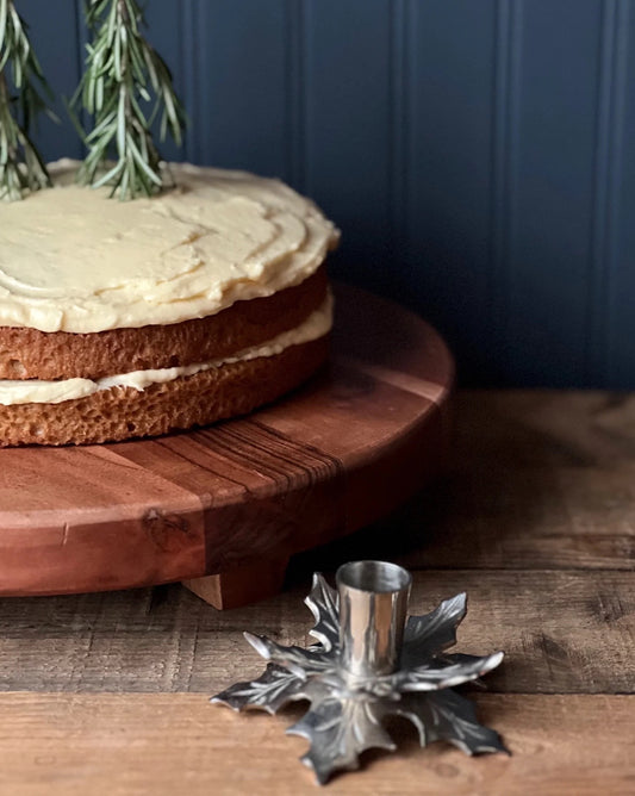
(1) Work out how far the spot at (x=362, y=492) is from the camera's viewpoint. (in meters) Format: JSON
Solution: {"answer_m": 0.641}
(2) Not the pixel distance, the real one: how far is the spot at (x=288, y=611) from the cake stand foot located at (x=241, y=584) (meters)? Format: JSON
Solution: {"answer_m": 0.021}
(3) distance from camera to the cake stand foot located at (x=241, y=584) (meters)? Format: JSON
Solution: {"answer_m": 0.648}
